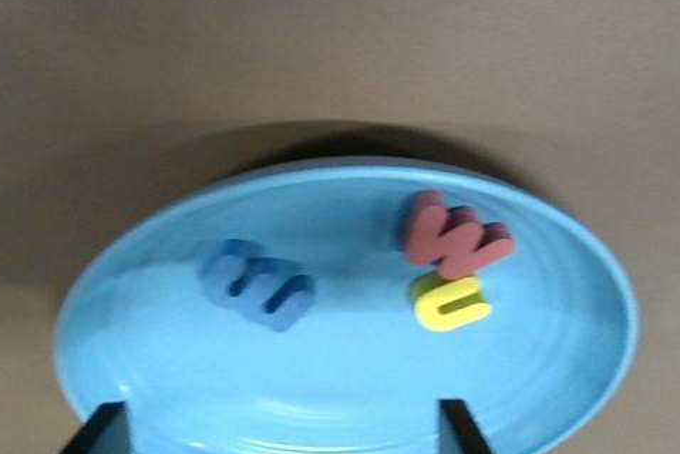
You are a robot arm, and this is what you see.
Expressed in the hand's own frame, the displacement to the light blue plate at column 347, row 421 is 2.3 centimeters to the right, 4.4 centimeters down and 7.6 centimeters forward.
